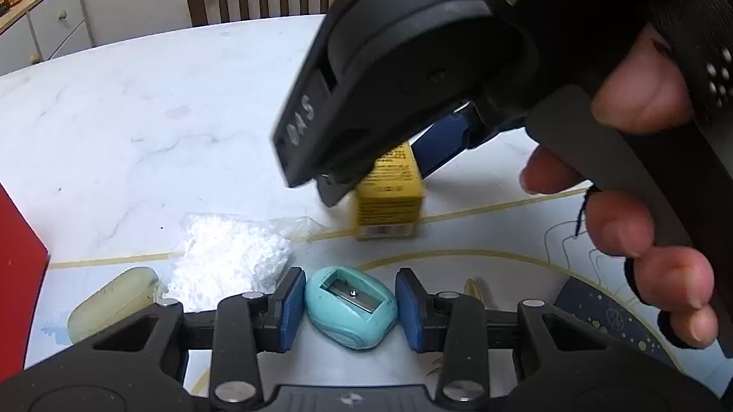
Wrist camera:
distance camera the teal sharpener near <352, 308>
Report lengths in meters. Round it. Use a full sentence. The distance from the camera to the teal sharpener near <352, 308> is 0.14 meters.
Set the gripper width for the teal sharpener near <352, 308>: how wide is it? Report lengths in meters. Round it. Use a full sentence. A grasp on the teal sharpener near <352, 308> requires a jaw opening of about 0.04 meters.
